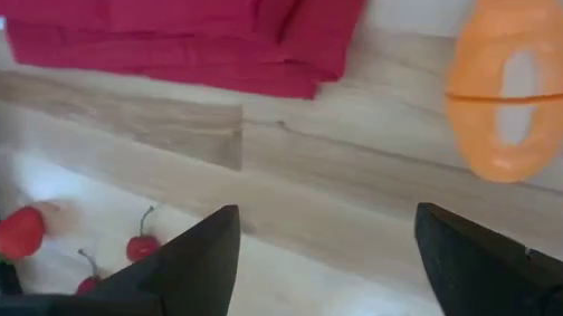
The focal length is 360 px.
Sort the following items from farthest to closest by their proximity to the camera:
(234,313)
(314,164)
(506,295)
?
1. (234,313)
2. (314,164)
3. (506,295)

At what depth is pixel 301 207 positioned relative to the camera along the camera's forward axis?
0.686ft

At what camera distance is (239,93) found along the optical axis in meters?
0.200

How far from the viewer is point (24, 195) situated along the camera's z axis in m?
0.354

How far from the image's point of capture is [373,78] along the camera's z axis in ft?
0.538

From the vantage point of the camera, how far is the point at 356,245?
0.201m

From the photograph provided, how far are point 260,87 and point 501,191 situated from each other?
122 millimetres

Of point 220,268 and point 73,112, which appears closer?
point 220,268

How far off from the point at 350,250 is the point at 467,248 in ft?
0.430

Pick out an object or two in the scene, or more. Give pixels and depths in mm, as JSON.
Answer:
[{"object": "red cloth", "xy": [169, 13], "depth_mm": 187}]

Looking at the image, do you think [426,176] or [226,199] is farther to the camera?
[226,199]

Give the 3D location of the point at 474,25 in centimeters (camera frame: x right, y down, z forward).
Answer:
(6.7, -4.6, 12.3)

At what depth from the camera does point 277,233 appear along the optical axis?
0.737 feet

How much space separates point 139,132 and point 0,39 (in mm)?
143

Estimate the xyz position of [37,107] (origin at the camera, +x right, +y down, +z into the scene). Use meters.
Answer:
(-0.194, -0.040, 0.292)

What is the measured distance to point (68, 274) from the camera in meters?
0.370

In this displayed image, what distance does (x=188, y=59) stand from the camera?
195 mm

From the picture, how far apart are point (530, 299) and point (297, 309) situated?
0.649 feet
